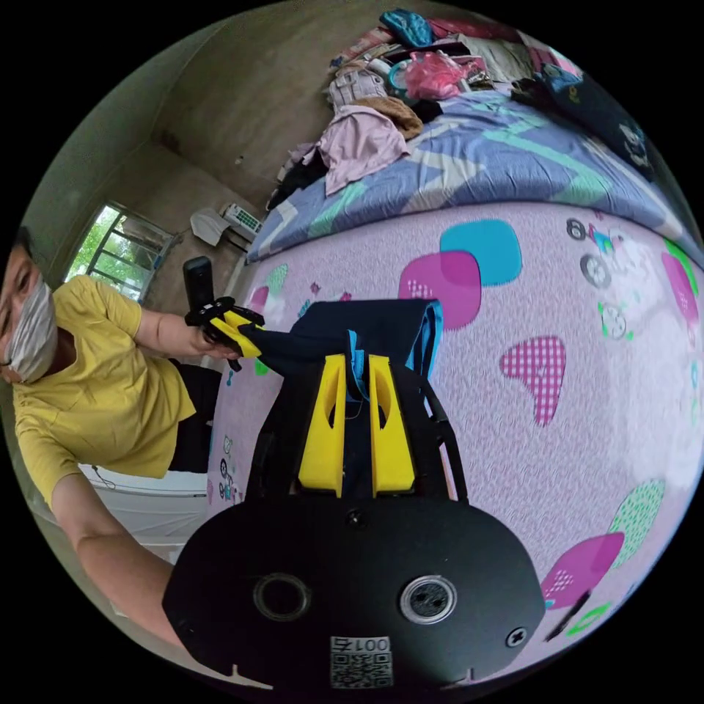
Between the point at column 215, row 231 and the point at column 239, row 270, the one lying at greater depth is the point at column 239, row 270.
As for the point at column 350, row 182 and the point at column 450, row 257, the farther away is the point at column 350, row 182.
The extra depth of the point at column 306, row 180 over the point at column 521, row 443 is 59.0 centimetres.
